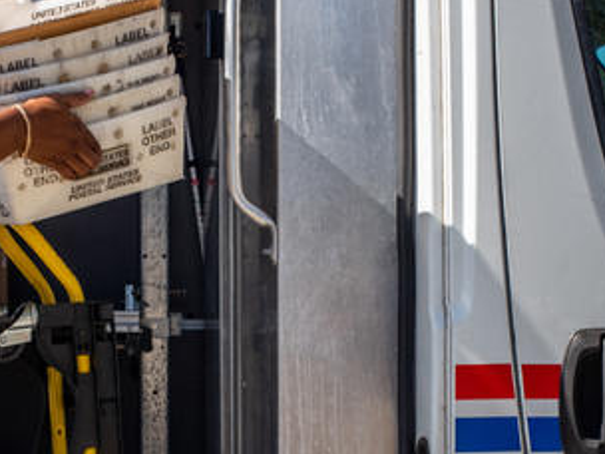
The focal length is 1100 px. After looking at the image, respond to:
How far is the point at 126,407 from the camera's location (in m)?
3.77

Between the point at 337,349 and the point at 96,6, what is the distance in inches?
29.6

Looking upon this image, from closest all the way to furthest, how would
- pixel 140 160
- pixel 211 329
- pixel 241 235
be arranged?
pixel 140 160 → pixel 241 235 → pixel 211 329

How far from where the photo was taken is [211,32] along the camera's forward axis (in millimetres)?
2636

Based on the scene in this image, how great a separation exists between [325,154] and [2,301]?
1890mm

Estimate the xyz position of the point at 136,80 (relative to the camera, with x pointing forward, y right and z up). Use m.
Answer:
(2.01, -0.31, 0.27)

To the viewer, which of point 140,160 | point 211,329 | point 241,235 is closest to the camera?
point 140,160

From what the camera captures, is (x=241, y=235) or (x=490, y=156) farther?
(x=241, y=235)

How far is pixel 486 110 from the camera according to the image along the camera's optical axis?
1.79 meters

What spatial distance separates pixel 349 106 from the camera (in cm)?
193

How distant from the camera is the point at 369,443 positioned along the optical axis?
6.13 feet

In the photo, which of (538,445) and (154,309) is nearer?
(538,445)

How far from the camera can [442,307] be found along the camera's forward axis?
1.77 metres

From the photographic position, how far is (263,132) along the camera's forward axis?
7.05 feet

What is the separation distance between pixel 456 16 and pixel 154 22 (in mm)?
562

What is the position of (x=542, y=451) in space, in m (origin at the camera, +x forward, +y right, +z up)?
(1.75, 0.38, -0.35)

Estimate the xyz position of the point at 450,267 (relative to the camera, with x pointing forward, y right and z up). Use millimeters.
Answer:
(1773, 235, -66)

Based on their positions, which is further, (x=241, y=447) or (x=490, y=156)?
(x=241, y=447)

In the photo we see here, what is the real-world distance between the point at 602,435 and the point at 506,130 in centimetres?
50

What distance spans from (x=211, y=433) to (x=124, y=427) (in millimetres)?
413

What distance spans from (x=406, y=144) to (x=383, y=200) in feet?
0.39

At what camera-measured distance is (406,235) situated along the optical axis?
6.09 feet

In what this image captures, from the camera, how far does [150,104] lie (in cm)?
203
